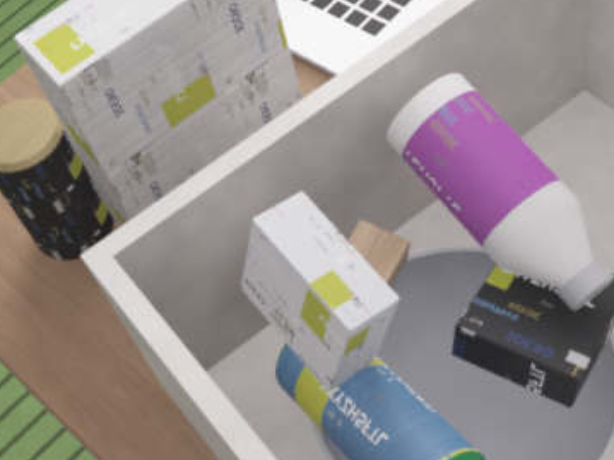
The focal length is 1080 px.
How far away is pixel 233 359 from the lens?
0.75m

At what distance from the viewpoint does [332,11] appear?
91.0 centimetres

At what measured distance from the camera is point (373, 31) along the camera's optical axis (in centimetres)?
88.9

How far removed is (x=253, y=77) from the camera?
0.74 metres

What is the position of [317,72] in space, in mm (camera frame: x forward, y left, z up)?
(892, -8, 129)

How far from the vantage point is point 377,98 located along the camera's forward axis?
2.204ft

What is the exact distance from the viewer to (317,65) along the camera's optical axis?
882mm

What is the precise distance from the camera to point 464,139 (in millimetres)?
624

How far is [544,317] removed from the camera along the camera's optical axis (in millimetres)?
626

